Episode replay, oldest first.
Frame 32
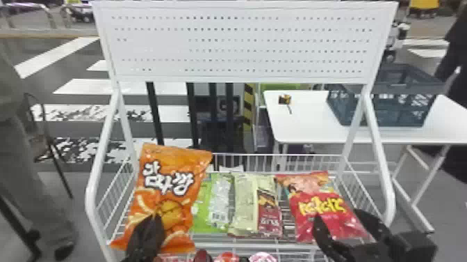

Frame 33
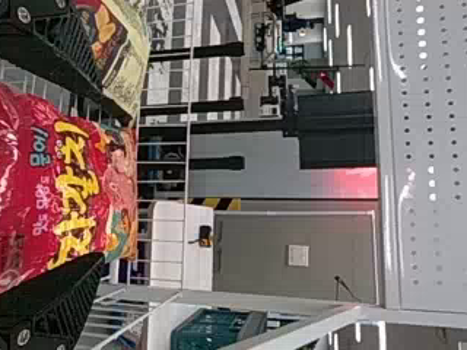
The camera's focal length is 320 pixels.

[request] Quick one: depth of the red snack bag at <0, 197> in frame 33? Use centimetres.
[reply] 21.1 cm.
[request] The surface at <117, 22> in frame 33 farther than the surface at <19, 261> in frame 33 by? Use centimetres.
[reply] 8.7 cm.
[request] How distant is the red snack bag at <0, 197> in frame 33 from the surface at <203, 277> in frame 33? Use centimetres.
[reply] 106.1 cm.
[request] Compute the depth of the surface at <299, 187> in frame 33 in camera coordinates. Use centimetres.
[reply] 203.4 cm.
